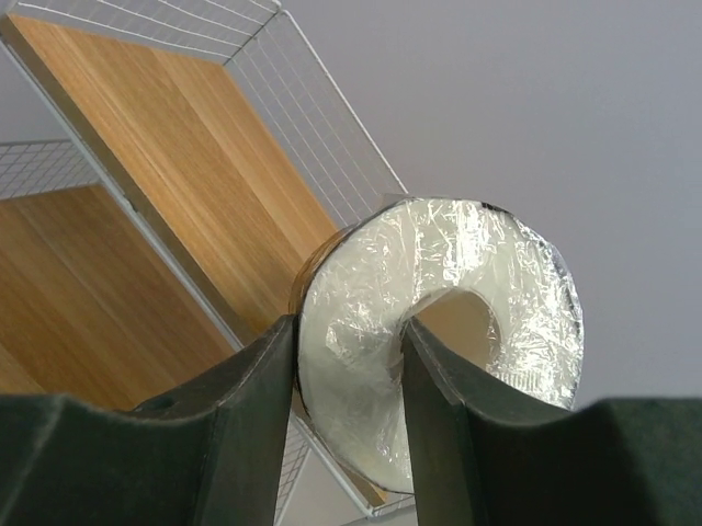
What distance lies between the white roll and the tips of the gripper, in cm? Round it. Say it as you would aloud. four centimetres
